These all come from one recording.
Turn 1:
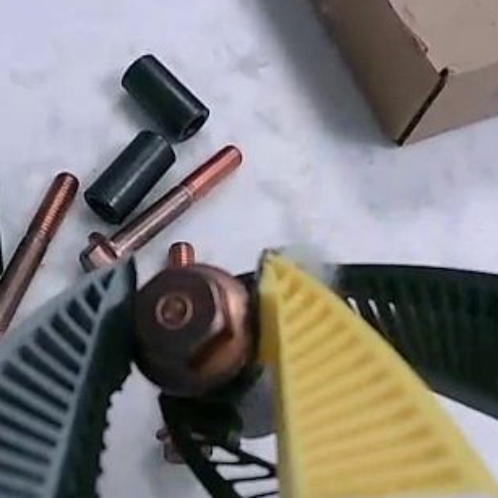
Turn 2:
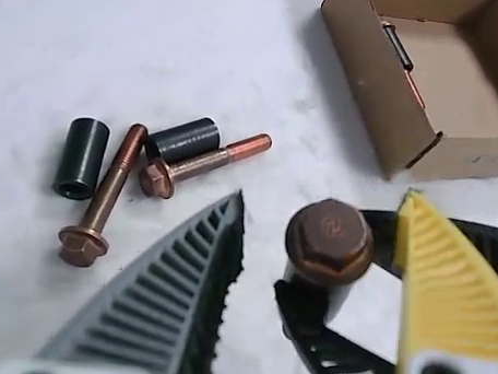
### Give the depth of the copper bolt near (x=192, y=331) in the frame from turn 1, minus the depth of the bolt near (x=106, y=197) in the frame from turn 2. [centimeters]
-9.7

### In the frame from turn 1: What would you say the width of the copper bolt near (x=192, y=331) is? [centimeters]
1.9

